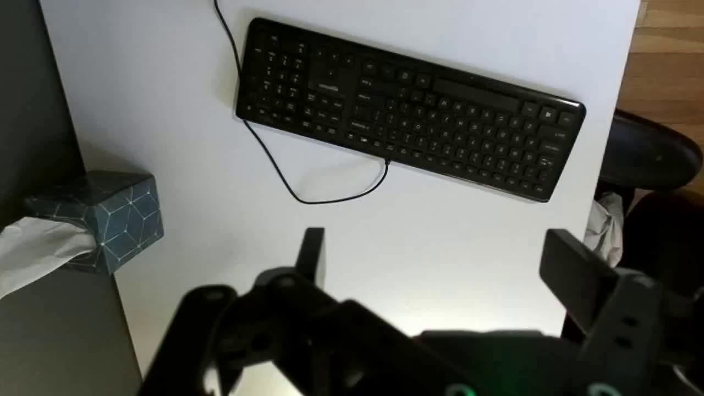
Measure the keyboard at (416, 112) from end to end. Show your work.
True span ≈ 44.9 cm
Edges: (242, 64), (568, 154)
Apparent span = sqrt((568 - 242)^2 + (154 - 64)^2) = 338 px
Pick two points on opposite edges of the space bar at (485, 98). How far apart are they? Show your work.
True span ≈ 11.0 cm
Edges: (434, 84), (518, 107)
Apparent span = sqrt((518 - 434)^2 + (107 - 84)^2) = 87 px
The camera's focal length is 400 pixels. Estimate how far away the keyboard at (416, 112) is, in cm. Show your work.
Distance from the camera = focal length * true span / apparent span = 400 * 44.9 / 338 = 53.1 cm
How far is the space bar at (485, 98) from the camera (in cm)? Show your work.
Distance from the camera = focal length * true span / apparent span = 400 * 11.0 / 87 = 50.6 cm
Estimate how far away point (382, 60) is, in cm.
52.5
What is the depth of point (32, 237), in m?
0.542
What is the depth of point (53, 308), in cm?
66.0
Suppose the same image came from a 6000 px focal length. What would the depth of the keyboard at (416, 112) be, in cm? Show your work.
Distance from the camera = focal length * true span / apparent span = 6000 * 44.9 / 338 = 797.0 cm
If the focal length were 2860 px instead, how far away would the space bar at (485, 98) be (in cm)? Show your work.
Distance from the camera = focal length * true span / apparent span = 2860 * 11.0 / 87 = 361.6 cm
